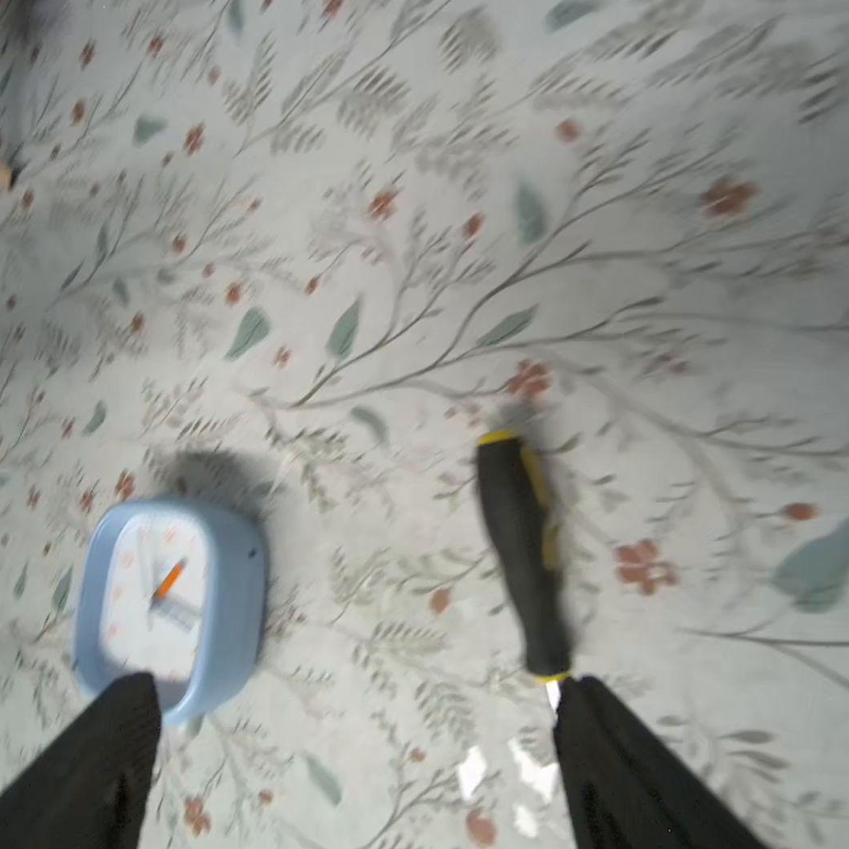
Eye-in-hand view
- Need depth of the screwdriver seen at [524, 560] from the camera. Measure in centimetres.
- Estimated at 19.7 centimetres.
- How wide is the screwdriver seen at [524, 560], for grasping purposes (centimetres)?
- Approximately 2.1 centimetres.
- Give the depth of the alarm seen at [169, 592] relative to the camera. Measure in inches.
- I'd estimate 11.2 inches.
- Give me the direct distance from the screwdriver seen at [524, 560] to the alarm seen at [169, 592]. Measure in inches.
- About 7.3 inches apart.
